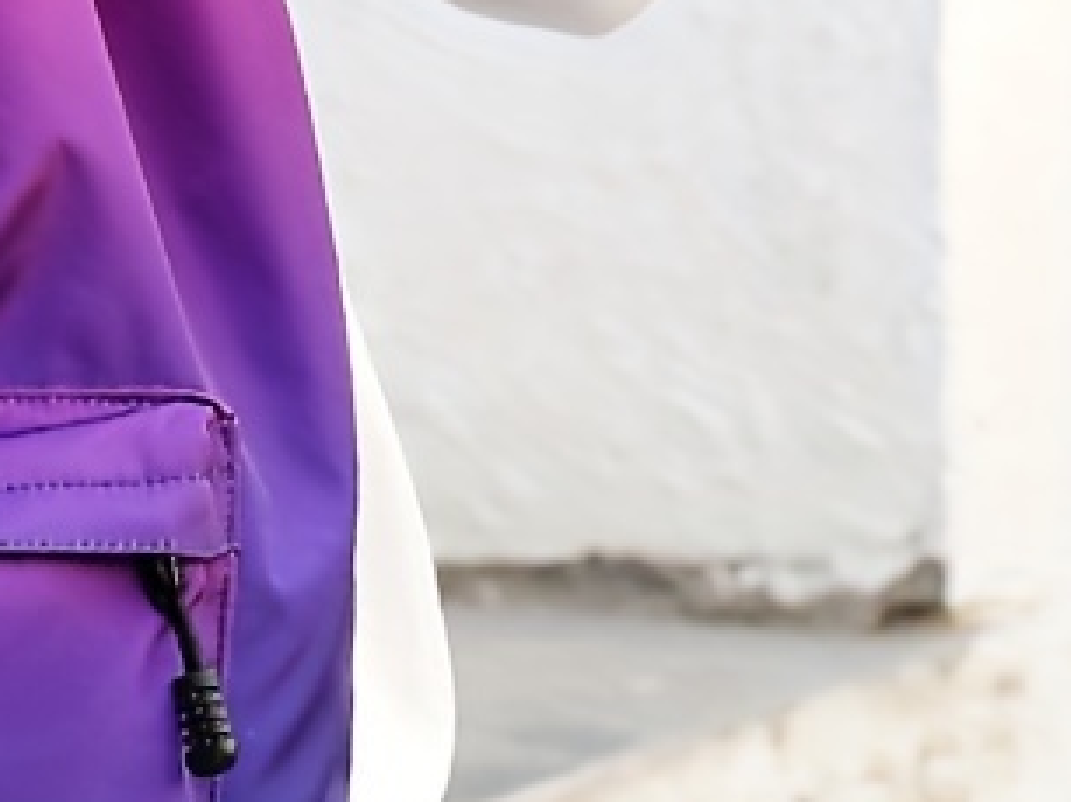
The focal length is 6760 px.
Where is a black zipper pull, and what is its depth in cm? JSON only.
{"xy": [194, 677], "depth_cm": 149.0}
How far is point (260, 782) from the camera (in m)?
1.520
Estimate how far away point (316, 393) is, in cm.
153.6
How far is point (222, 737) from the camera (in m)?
1.487
